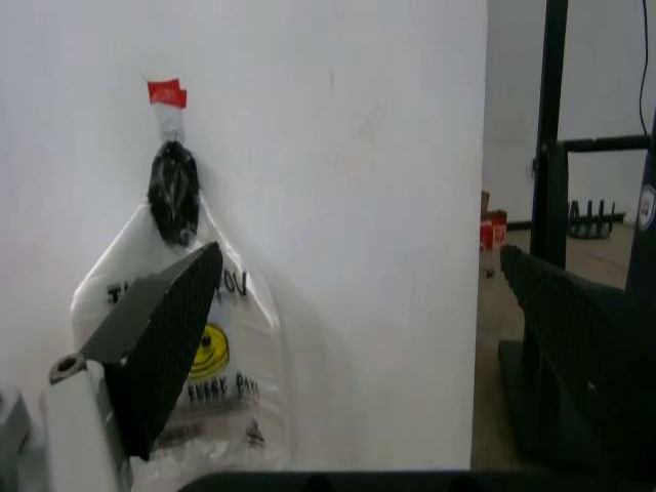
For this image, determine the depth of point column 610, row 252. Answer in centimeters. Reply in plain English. The distance from the camera to point column 610, row 252 is 200.2 centimeters.
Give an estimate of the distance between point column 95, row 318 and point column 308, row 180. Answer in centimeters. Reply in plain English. Point column 308, row 180 lies at a distance from point column 95, row 318 of about 36.4 centimeters.
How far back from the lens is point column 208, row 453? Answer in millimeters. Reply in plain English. Relative to the camera, point column 208, row 453 sits at a depth of 585 millimeters.
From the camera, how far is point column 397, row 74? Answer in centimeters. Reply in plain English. The distance between the lens and point column 397, row 74 is 52.9 centimeters.
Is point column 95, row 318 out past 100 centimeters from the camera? No
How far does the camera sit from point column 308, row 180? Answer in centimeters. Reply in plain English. The camera is separated from point column 308, row 180 by 55.2 centimeters.
